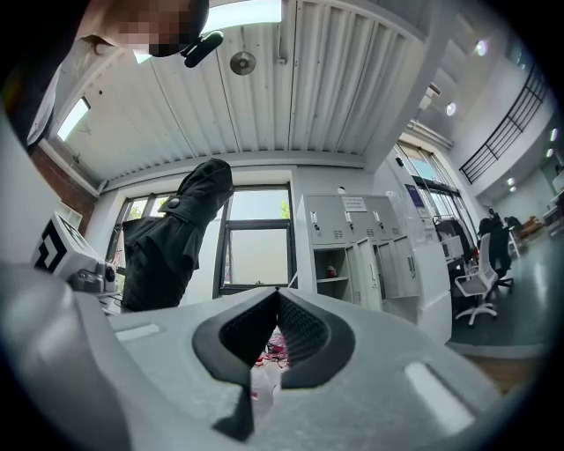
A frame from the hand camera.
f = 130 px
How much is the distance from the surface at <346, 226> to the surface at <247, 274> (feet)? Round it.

approx 4 ft

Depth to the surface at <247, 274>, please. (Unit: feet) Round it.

Roughly 5 ft.

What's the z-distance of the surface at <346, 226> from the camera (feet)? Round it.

Approximately 3 ft.

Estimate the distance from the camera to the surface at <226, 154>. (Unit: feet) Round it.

About 6 ft from the camera.

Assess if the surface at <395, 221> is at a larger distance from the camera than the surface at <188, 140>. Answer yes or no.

No.

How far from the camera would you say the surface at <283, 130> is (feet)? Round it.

About 5 ft from the camera.

